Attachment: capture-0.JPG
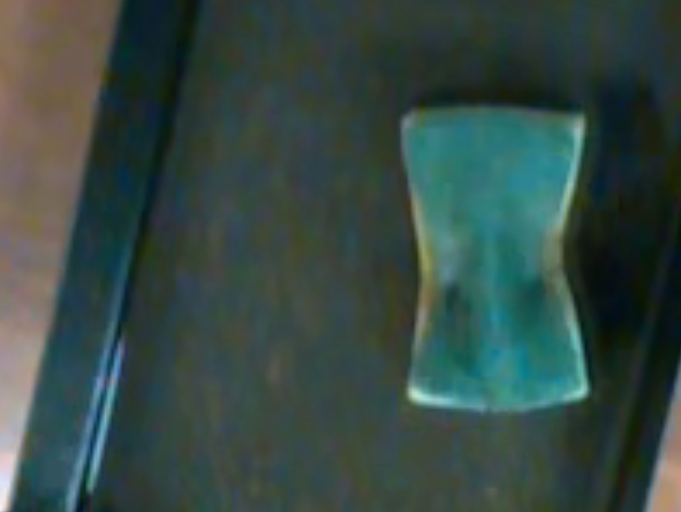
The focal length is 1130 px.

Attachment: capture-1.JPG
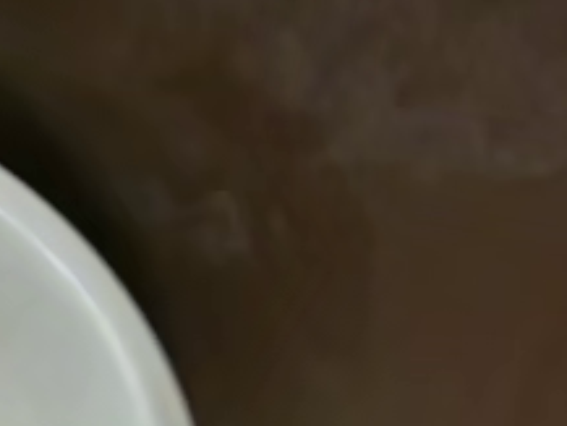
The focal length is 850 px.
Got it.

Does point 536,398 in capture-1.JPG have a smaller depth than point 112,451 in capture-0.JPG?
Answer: Yep
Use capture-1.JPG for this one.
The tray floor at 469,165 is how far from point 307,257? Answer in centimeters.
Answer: 3.6
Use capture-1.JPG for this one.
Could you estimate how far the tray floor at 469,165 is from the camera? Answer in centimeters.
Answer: 18.3
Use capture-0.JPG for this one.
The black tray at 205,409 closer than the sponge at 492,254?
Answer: Nope
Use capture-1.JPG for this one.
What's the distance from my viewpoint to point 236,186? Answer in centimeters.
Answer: 18.1
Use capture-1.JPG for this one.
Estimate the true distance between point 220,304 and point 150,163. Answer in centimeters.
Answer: 3.4
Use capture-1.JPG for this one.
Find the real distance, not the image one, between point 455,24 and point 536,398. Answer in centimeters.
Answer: 7.7
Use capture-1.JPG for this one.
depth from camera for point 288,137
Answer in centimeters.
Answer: 18.1
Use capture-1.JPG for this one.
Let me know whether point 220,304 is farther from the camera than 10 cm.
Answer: Yep
